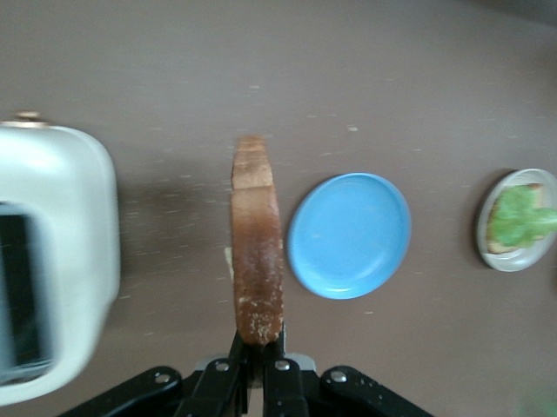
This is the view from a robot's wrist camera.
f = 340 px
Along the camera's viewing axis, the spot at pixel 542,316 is 73.8 cm out.
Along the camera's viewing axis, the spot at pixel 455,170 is 57.1 cm out.
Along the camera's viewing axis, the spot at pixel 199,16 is 39.6 cm out.
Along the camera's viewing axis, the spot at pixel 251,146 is 19.1 cm out.
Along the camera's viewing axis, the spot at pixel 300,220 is 47.9 cm out.
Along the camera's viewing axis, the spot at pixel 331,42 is 45.3 cm out.
